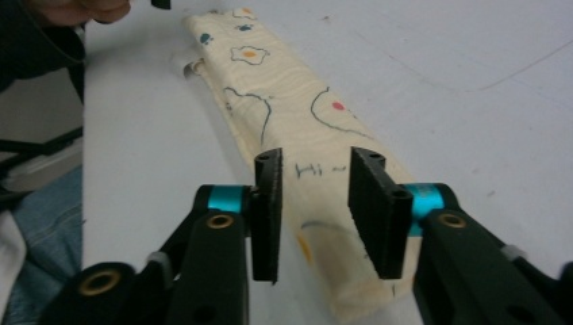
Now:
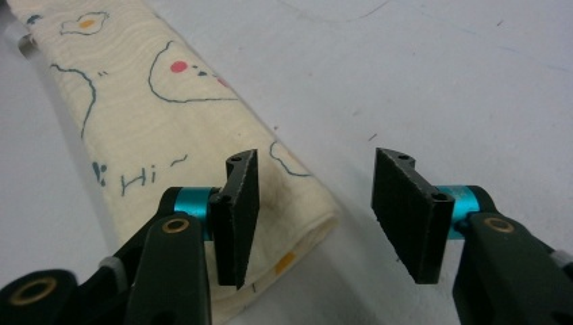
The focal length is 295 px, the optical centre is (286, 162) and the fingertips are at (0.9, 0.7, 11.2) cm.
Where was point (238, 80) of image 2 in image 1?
[368, 126]
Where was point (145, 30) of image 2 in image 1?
[305, 74]
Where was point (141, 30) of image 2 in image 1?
[302, 73]
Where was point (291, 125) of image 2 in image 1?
[416, 170]
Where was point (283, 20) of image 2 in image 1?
[406, 82]
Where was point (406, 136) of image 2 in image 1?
[523, 198]
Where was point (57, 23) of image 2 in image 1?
[226, 48]
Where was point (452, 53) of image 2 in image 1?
[569, 133]
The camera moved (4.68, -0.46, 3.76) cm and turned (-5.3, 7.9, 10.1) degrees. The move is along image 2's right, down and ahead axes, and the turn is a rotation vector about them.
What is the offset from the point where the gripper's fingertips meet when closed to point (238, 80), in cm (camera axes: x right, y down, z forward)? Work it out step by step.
In image 1: (368, 126)
Lens distortion: small
Corrected for the turn = (368, 126) rotated by (5.3, -7.9, -10.1) degrees = (317, 89)
Shift in x = 317 - 238 = 79 px
Pixels from centre = 317 - 286 = 31 px
Depth = (focal length * move right - pixels from centre * move ahead) / shift = (295 * 4.68 - 31 * 3.76) / 79 = (1380.6 - 116.56) / 79 = 1264.04 / 79 = 16.0 cm
Right of the camera = (x - centre x) * depth / focal length = (238 - 286) * 16.0 / 295 = -2.6 cm
Down from the camera = (y - centre y) * depth / focal length = (80 - 162) * 16.0 / 295 = -4.4 cm
From the fingertips = (right, down, depth) - fingertips = (-2.6, -4.4, 16.0) - (0.9, 0.7, 11.2) = (-3.5, -5.1, 4.8) cm
Would closing now pinch that exact spot? no
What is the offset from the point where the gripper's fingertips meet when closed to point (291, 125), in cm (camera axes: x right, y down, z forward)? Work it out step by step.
In image 1: (416, 170)
Lens distortion: small
Corrected for the turn = (416, 170) rotated by (5.3, -7.9, -10.1) degrees = (368, 125)
Shift in x = 368 - 291 = 77 px
Pixels from centre = 368 - 286 = 82 px
Depth = (focal length * move right - pixels from centre * move ahead) / shift = (295 * 4.68 - 82 * 3.76) / 77 = (1380.6 - 308.32) / 77 = 1072.28 / 77 = 13.9 cm
Right of the camera = (x - centre x) * depth / focal length = (291 - 286) * 13.9 / 295 = 0.2 cm
Down from the camera = (y - centre y) * depth / focal length = (125 - 162) * 13.9 / 295 = -1.7 cm
From the fingertips = (right, down, depth) - fingertips = (0.2, -1.7, 13.9) - (0.9, 0.7, 11.2) = (-0.7, -2.4, 2.7) cm
Would closing now pinch that exact spot? no
